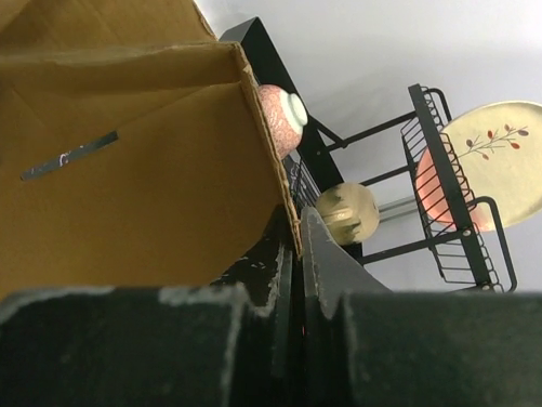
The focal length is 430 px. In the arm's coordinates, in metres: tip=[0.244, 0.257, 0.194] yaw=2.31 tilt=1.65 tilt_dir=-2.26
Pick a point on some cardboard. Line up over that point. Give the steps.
Cardboard: at (83, 44)
Spot straight below the gripper: (147, 269)
Gap right in the image ≈ -0.075 m
Gap up in the image ≈ 0.047 m
Image right, in the arm's axes = (cos(yaw), sin(yaw)) = (cos(2.31), sin(2.31)) = (-0.674, 0.739)
Image up, in the arm's axes = (-sin(yaw), cos(yaw)) = (-0.739, -0.674)
Move = gap right × image right + gap up × image up = -0.075 × (-0.674, 0.739) + 0.047 × (-0.739, -0.674) = (0.016, -0.087) m
Goal = tip + move = (0.244, 0.257) + (0.016, -0.087) = (0.260, 0.170) m
Distance to move = √(0.016² + (-0.087)²) = 0.088 m
Lined up before the move (within 0.02 m)? 0.088 ≥ 0.02, so no
